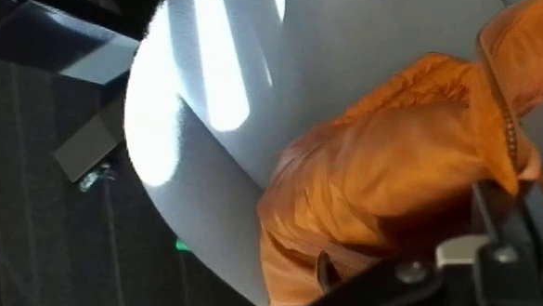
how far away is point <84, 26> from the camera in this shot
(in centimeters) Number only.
101.1
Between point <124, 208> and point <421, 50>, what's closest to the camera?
point <421, 50>
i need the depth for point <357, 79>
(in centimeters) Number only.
97.0
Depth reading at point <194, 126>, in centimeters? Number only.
104.0
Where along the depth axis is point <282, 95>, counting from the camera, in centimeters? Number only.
100.3
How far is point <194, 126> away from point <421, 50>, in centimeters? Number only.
35.3
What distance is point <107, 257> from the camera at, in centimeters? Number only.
153.3
